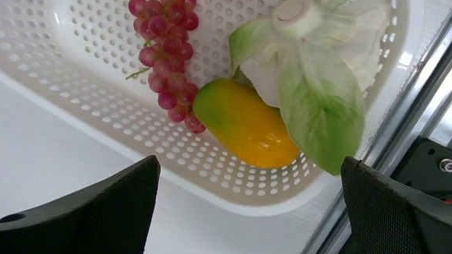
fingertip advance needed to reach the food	0.097 m
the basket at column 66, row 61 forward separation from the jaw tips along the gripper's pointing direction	0.186 m
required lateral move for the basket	Left
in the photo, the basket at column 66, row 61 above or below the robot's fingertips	Above
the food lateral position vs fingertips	Left 0.007 m
